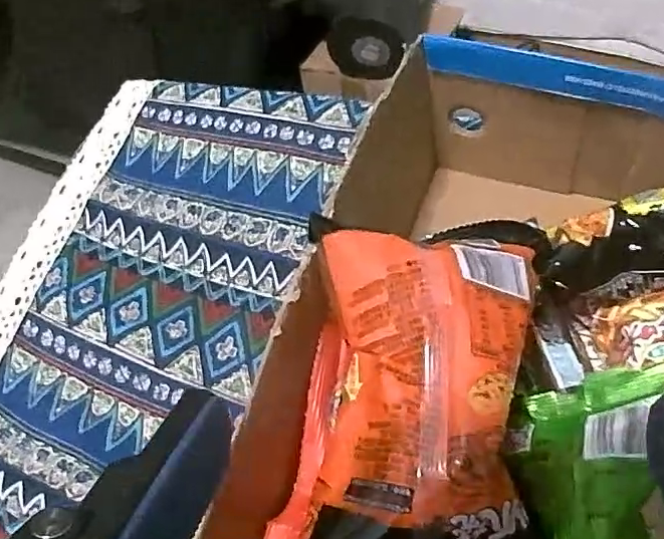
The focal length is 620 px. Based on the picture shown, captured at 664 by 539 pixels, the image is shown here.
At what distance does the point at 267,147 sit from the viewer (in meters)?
0.445

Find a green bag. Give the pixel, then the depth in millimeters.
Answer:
(600, 497), 200 millimeters

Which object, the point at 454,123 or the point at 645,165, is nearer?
the point at 645,165

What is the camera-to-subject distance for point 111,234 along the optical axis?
435 mm

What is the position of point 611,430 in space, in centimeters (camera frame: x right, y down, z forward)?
(10.3, 6.2, 20.9)

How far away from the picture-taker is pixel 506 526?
0.623ft

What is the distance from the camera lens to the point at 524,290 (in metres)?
0.231

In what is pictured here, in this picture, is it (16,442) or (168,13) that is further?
(168,13)

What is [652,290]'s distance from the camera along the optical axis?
0.248 m

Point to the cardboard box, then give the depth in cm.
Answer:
[398, 165], 33.4 cm

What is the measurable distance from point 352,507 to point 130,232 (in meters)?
0.302

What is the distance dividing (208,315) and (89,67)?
15.28 inches

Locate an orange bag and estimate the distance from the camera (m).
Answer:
(418, 355), 0.205 m

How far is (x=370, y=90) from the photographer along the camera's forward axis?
0.849m

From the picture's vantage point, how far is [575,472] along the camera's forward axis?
0.208 m

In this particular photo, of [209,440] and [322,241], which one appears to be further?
[322,241]

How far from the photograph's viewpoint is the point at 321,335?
0.276 m

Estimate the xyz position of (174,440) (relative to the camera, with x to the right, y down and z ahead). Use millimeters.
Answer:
(-27, 29, 99)

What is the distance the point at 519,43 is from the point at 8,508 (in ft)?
3.214
